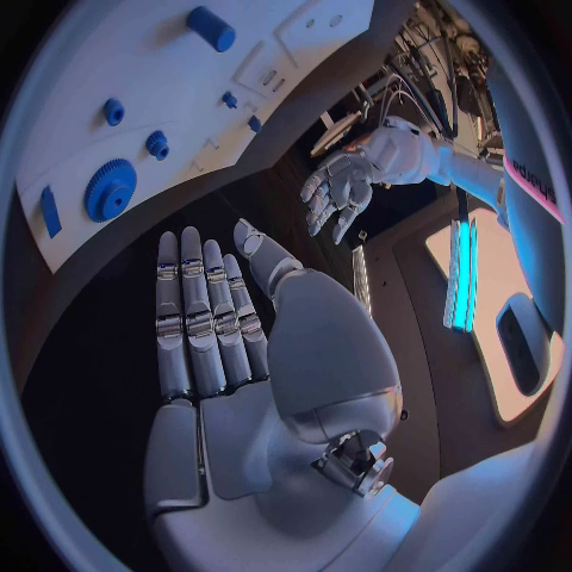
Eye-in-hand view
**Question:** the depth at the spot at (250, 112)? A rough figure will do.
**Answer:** 0.21 m

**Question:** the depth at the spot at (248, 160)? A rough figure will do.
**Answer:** 0.41 m

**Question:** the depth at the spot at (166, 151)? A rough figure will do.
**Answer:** 0.12 m

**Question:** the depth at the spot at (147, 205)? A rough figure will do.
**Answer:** 0.18 m

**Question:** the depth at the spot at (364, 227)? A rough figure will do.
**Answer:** 2.96 m

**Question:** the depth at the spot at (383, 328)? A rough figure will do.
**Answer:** 1.57 m

